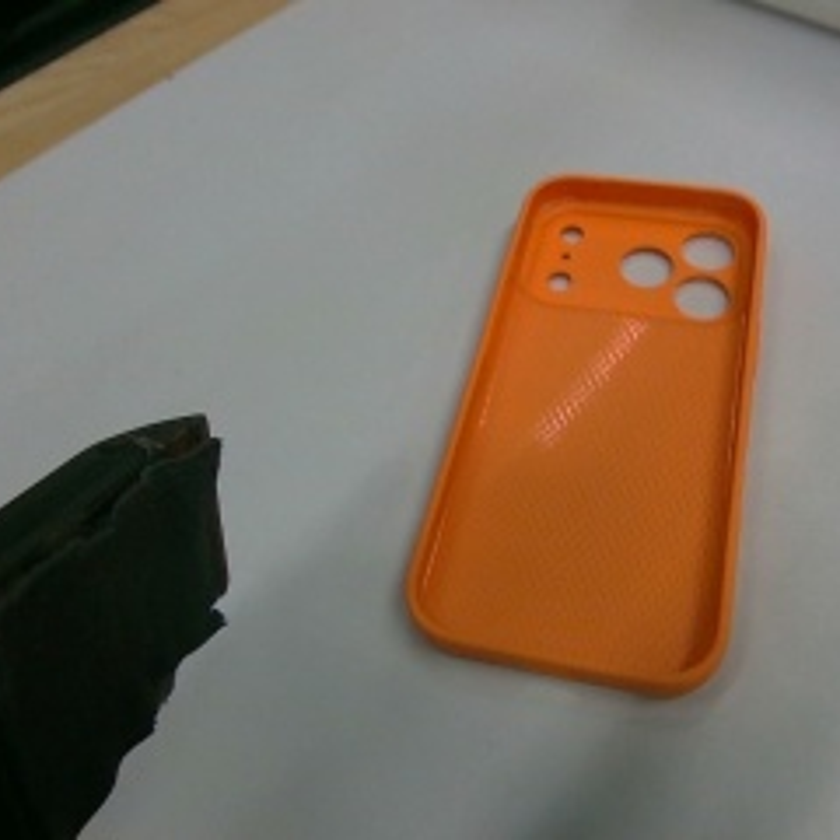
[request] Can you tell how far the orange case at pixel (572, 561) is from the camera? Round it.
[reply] 19 centimetres.
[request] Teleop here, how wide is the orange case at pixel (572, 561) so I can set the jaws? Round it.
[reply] 8 centimetres.
